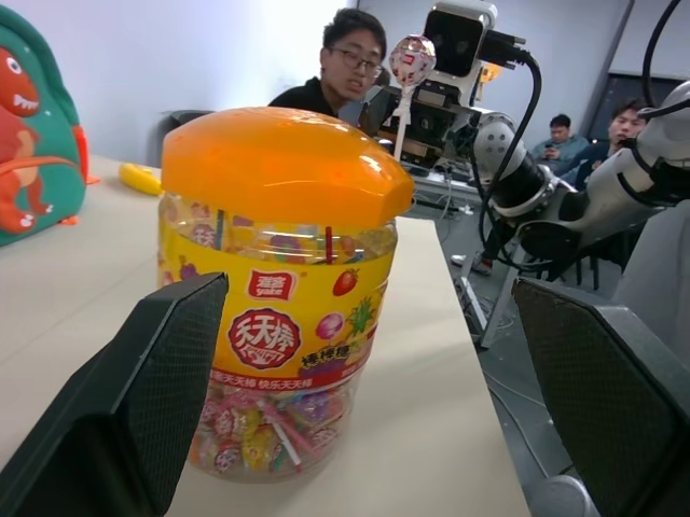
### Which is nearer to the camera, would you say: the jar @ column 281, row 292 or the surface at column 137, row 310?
the surface at column 137, row 310

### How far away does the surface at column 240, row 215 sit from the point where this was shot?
17.2 centimetres

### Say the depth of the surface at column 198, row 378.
8.1 centimetres

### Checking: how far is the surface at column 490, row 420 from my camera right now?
35.3 centimetres

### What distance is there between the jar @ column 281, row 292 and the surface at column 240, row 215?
3.7 centimetres

